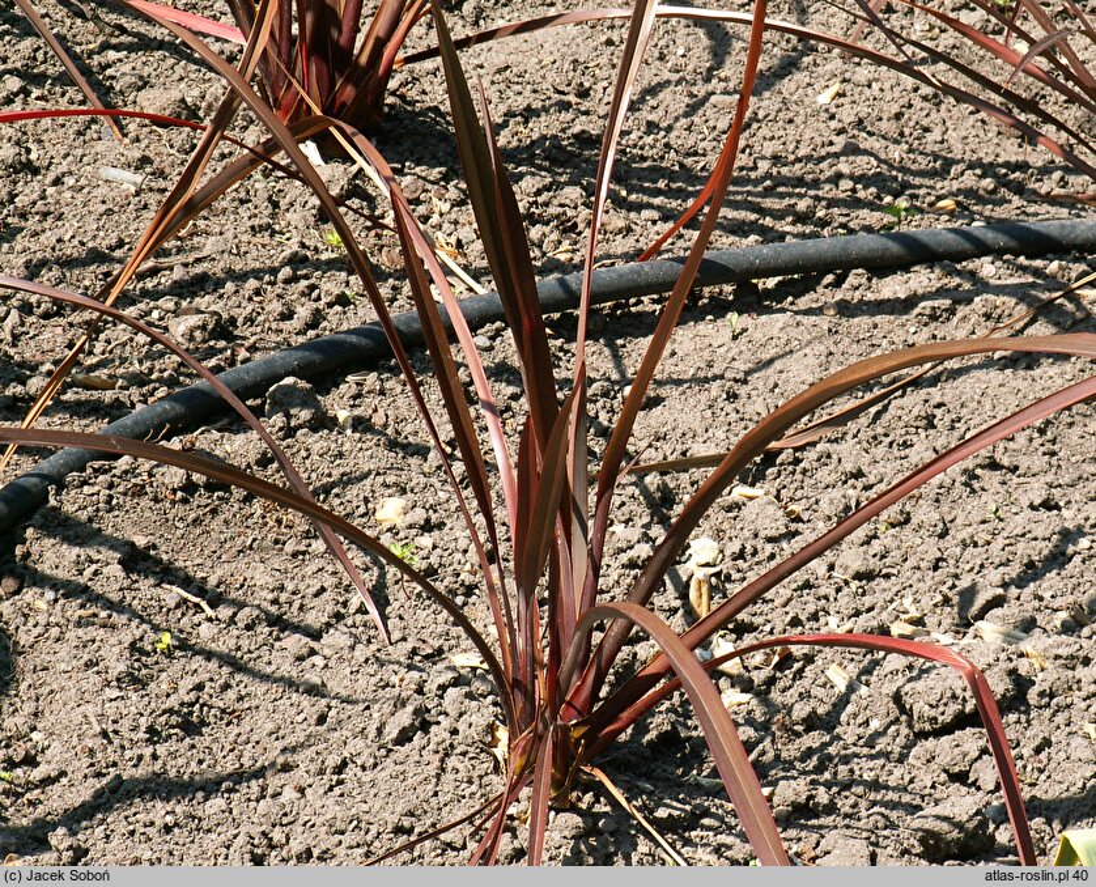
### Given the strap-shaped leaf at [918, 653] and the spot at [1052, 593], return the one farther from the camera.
The spot at [1052, 593].

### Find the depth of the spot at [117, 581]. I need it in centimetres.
118.7cm.

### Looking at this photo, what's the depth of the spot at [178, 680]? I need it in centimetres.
113.9cm.

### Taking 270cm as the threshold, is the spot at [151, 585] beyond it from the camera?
No.

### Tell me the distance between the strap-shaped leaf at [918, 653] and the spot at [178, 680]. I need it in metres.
0.513m.

